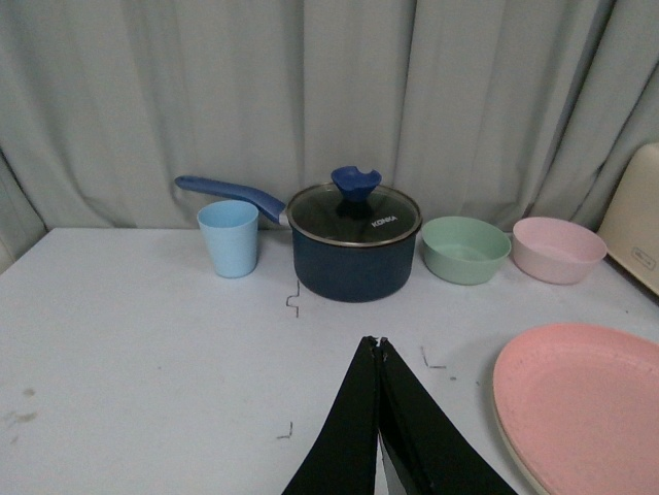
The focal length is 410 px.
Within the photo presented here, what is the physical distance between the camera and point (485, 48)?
1.546 ft

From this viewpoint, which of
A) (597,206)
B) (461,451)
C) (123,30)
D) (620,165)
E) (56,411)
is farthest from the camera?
(597,206)

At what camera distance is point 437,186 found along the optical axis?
1.938 feet

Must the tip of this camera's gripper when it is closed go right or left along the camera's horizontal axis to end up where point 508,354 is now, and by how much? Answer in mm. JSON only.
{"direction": "right", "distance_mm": 165}

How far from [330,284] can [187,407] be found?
0.207m

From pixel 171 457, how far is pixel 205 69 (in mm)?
416

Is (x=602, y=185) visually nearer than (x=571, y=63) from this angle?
No

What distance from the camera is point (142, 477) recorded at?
325 mm

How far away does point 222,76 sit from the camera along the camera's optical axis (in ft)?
1.616

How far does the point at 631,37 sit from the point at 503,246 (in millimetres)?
280

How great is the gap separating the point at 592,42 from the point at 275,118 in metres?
0.399

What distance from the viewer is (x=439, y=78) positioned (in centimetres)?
49.3

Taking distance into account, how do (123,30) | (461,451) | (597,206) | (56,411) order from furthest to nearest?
(597,206) → (123,30) → (56,411) → (461,451)

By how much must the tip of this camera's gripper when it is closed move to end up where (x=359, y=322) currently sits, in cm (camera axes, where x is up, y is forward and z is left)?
(-6.0, 38.4, -2.7)

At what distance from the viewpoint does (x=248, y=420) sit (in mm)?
371

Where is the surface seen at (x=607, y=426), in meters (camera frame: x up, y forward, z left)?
(-0.152, 0.358, -0.245)

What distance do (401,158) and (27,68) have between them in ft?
1.547

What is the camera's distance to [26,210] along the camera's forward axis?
59.7 cm

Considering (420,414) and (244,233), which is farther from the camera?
(244,233)

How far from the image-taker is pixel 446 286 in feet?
1.797

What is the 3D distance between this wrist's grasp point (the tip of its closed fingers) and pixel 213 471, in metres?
0.294

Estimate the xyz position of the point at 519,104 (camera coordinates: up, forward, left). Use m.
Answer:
(0.191, 0.525, -0.245)

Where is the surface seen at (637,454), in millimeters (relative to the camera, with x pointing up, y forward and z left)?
(-165, 336, -254)

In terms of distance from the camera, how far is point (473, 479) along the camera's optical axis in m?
0.060

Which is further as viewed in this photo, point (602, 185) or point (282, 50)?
point (602, 185)

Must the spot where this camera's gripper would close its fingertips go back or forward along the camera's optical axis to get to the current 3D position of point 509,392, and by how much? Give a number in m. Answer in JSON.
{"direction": "forward", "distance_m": 0.273}

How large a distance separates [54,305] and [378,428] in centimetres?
55.0
